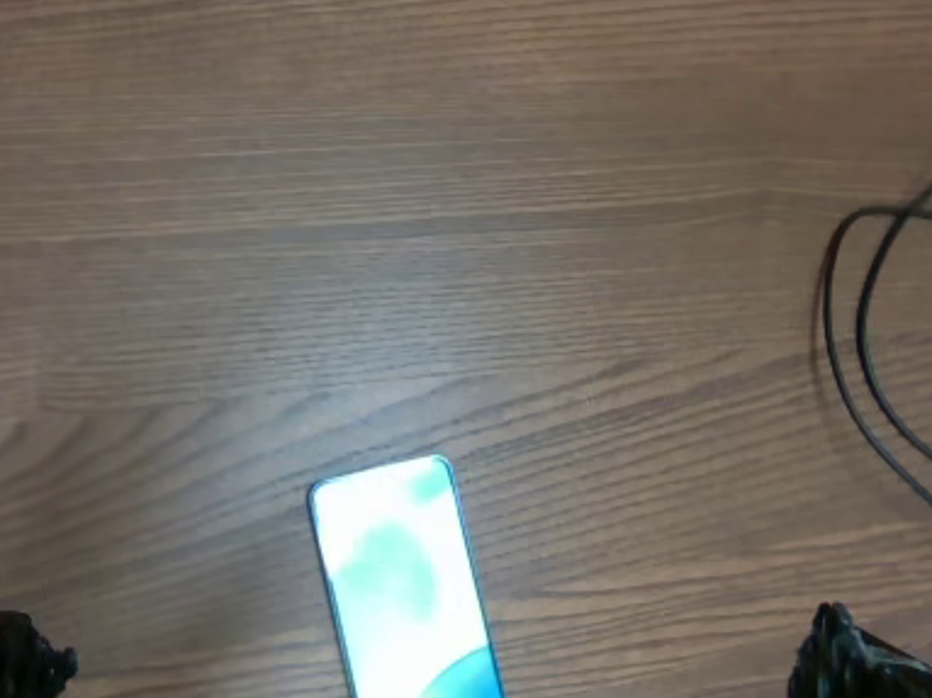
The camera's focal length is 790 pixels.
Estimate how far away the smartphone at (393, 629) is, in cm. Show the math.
Physical size ≈ 7.4 cm
Opposite edges: (341, 642), (483, 609)
Size in pixels = √((483 − 341)² + (642 − 609)²) = 146 px
Distance from the camera = focal length × physical size / size in pixels = 790 × 7.4 / 146 = 40.0 cm
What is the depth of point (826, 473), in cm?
48.7
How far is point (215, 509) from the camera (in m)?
0.394
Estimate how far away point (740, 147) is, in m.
0.513
